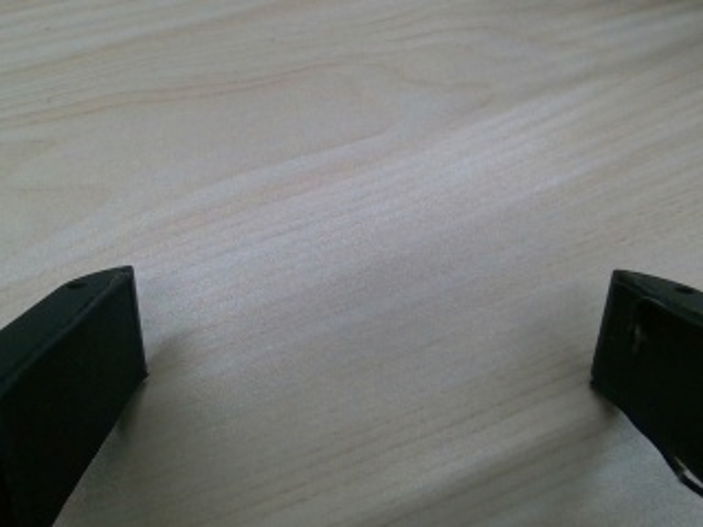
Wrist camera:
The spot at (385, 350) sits 10.3 cm from the camera.
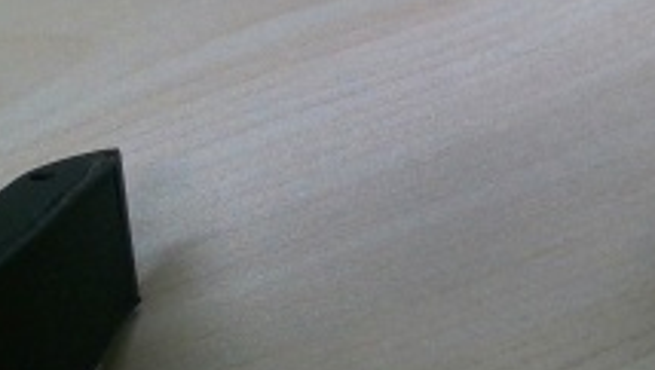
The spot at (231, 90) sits 11.7 cm from the camera.
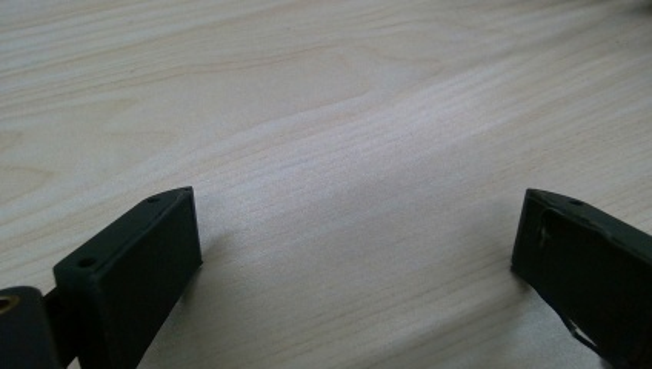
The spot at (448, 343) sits 9.0 cm from the camera.
